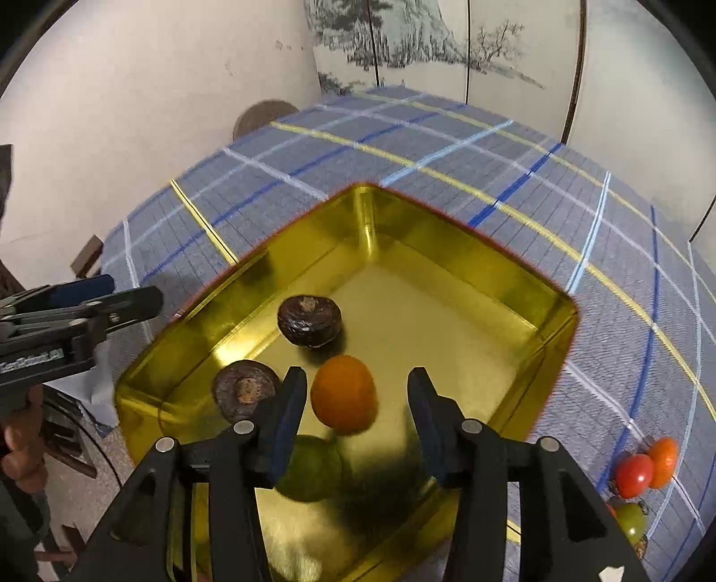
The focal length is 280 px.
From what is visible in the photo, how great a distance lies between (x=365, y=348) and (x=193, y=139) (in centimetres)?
160.7

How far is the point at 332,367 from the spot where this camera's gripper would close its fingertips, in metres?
0.016

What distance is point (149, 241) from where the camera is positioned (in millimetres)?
277

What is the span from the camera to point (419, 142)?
31.9 centimetres

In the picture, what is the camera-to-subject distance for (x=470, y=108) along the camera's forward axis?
16.04 inches

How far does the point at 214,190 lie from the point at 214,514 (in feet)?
1.223

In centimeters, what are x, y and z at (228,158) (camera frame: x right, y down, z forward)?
(-20.7, -23.6, 36.8)

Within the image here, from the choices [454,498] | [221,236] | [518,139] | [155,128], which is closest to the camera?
[454,498]

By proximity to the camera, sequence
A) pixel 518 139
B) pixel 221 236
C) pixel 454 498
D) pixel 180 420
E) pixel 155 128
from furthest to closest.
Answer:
pixel 155 128, pixel 518 139, pixel 221 236, pixel 180 420, pixel 454 498

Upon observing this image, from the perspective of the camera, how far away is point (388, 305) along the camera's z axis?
0.185 meters

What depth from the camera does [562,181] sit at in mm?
256

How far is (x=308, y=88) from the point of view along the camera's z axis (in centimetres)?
132.5

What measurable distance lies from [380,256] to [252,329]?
0.110 meters

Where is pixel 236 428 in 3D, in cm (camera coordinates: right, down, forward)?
(-3.7, 3.9, 7.4)

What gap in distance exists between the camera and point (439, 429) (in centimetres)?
7.7

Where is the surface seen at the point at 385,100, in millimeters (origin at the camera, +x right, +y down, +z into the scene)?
(61, -418, 450)

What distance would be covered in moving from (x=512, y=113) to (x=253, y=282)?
97.9cm

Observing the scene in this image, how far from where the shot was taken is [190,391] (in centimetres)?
16.4

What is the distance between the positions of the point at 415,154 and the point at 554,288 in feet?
0.824

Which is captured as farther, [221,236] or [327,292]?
[221,236]

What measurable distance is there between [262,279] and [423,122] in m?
0.371

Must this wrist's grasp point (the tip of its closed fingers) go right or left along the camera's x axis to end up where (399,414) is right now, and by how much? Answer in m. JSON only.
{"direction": "right", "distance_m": 0.024}

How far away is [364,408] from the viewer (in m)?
0.131

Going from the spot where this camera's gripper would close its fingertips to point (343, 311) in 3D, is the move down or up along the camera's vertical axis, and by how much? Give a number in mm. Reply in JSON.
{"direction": "up", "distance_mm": 31}

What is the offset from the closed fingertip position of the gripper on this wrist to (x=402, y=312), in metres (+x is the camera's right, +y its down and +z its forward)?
(0.030, -0.030, 0.052)

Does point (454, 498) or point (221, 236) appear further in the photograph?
point (221, 236)

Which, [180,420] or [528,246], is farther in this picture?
[528,246]
